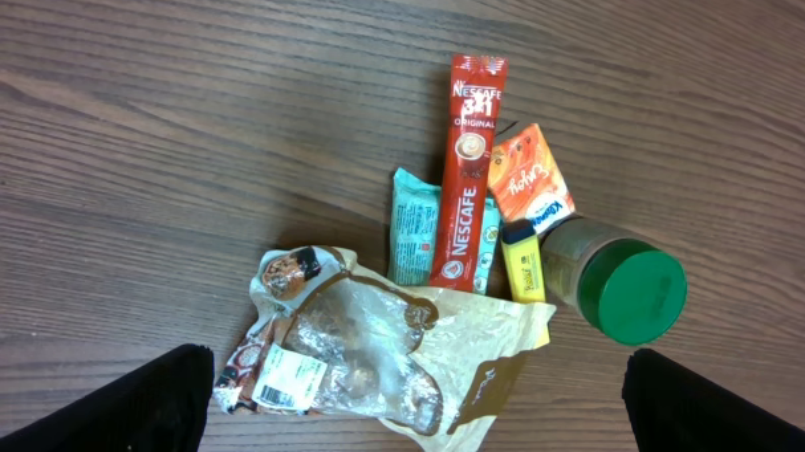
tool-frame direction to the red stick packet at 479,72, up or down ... up
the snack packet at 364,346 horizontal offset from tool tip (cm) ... left by 4.0
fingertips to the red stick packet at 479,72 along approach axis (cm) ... 19.1
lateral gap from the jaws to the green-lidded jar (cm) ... right by 11.9
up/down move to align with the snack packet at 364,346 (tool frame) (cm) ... down by 13.5
